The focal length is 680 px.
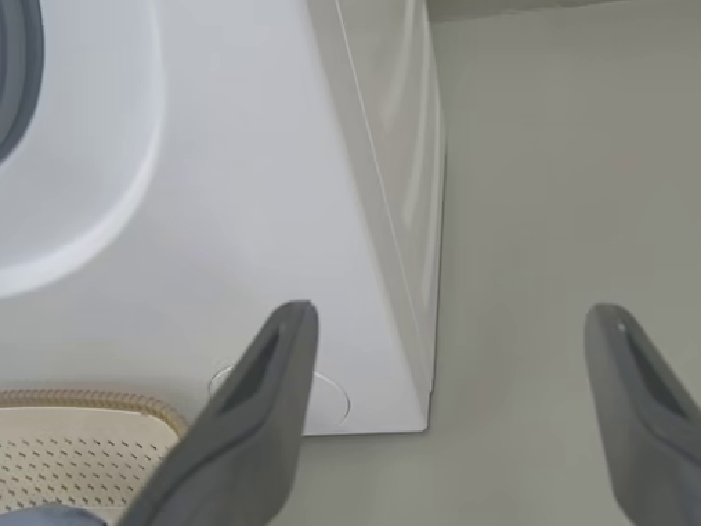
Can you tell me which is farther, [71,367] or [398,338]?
[71,367]

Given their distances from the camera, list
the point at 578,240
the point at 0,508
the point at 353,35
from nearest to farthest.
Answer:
the point at 353,35 < the point at 0,508 < the point at 578,240

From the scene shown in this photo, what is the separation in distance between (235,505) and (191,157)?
32.4 centimetres

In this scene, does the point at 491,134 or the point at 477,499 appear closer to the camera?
the point at 477,499

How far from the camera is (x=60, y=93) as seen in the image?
0.39 metres

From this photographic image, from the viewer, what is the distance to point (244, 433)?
8.2 centimetres

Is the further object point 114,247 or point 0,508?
point 0,508

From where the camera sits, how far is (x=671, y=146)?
77.9cm

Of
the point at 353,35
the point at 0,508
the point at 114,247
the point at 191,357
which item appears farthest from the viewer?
the point at 0,508

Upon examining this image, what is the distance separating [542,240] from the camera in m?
0.72

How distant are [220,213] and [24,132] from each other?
121 mm

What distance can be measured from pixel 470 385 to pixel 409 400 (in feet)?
0.33

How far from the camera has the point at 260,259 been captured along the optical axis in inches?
17.08

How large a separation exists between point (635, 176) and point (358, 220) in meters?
0.49

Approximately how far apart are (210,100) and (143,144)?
61 mm

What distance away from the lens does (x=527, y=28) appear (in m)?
1.06

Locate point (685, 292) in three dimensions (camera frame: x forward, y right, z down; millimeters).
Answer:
(624, 321, 29)

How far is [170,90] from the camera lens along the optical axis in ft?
1.17

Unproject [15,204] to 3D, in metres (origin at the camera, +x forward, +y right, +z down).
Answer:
(0.455, -0.210, -0.037)

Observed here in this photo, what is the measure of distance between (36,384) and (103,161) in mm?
240

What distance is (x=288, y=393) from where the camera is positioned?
91mm

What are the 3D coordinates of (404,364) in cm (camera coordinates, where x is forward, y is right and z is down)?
(49.9, 3.9, 7.5)

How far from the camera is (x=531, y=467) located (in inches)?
21.33
